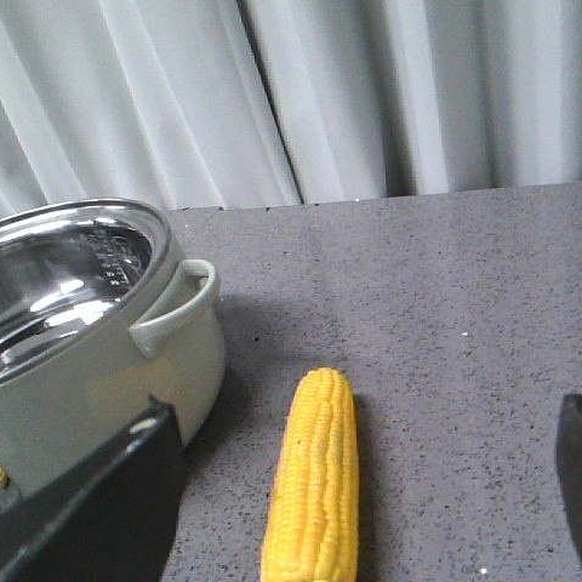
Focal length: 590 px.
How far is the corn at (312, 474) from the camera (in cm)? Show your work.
Physical size ≈ 4.8 cm
Opposite edges: (275, 474), (359, 474)
Size in pixels = 359 - 275 = 84 px
Distance = focal length · physical size / size in pixels = 590 · 4.8 / 84 = 33.7 cm
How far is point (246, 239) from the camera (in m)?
0.678
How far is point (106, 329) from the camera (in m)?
0.334
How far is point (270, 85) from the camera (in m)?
0.674
